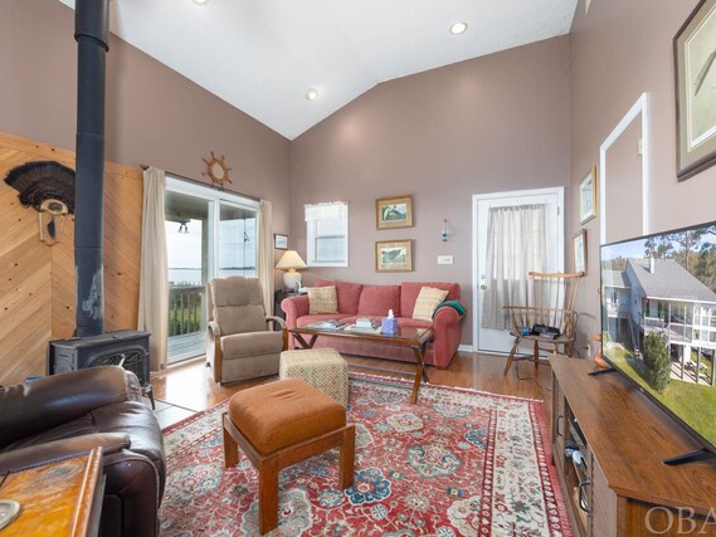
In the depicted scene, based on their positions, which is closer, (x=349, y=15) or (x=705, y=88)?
(x=705, y=88)

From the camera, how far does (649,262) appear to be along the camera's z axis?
3.70 feet

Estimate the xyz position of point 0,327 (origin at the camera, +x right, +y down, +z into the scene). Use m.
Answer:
(-2.66, 0.44, 2.25)

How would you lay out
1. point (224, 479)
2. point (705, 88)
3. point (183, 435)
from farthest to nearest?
point (183, 435) > point (224, 479) > point (705, 88)

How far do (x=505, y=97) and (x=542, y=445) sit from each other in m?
3.92

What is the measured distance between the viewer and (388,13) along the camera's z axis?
327cm

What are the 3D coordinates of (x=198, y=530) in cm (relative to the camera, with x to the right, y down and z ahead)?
(-68, 112, 130)

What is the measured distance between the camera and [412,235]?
4.40 m

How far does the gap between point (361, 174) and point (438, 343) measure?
2829 millimetres

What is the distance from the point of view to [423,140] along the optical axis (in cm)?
435

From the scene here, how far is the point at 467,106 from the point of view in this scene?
4.11m

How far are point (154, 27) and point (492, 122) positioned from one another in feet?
12.7

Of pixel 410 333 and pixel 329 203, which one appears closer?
pixel 410 333

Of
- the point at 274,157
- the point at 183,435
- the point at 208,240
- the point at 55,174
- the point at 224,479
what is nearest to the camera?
the point at 224,479

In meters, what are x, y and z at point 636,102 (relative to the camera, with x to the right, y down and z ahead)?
(1.65, -0.99, 1.84)

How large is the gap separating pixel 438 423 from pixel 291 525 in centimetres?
120

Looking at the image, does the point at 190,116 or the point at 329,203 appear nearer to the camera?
the point at 190,116

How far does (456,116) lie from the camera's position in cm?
417

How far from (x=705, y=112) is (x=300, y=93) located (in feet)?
13.8

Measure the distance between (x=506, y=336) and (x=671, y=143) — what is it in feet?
9.35

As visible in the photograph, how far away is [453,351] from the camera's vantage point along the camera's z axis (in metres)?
3.51

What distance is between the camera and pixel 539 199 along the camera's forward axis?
3776 mm

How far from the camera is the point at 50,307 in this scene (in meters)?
2.50
